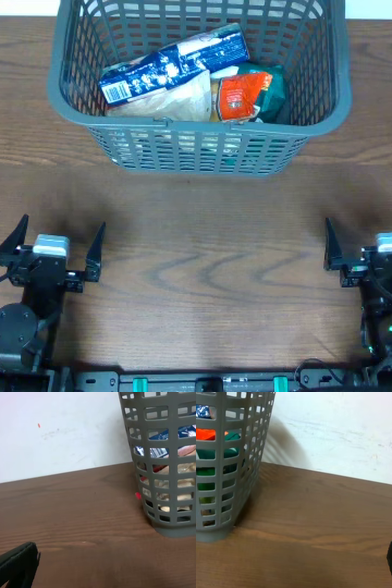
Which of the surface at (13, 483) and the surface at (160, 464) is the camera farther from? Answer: surface at (13, 483)
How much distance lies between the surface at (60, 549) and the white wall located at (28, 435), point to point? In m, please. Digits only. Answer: 0.416
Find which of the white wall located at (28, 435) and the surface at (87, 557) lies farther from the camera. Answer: white wall located at (28, 435)
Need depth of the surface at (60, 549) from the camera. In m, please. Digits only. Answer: 0.334
